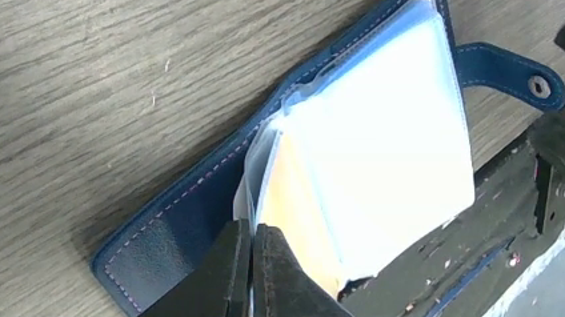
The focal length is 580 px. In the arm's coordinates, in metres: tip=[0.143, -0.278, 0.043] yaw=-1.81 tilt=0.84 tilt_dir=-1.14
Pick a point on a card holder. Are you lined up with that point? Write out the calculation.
Card holder: pixel (151, 253)
Going straight down, the gripper lands at: (183, 197)
Error right in the picture ≈ -0.012 m
Error up in the picture ≈ -0.014 m
Picture right, in the arm's axes = (cos(yaw), sin(yaw)) = (cos(-1.81), sin(-1.81)) = (-0.237, -0.972)
Picture up, in the arm's axes = (-sin(yaw), cos(yaw)) = (0.972, -0.237)
Move = error right × picture right + error up × picture up = -0.012 × (-0.237, -0.972) + (-0.014) × (0.972, -0.237) = (-0.011, 0.015) m
Goal = tip + move = (0.143, -0.278) + (-0.011, 0.015) = (0.132, -0.263) m
Distance to move = √((-0.011)² + 0.015²) = 0.019 m
Lined up (within 0.02 m)? 0.019 < 0.02, so yes
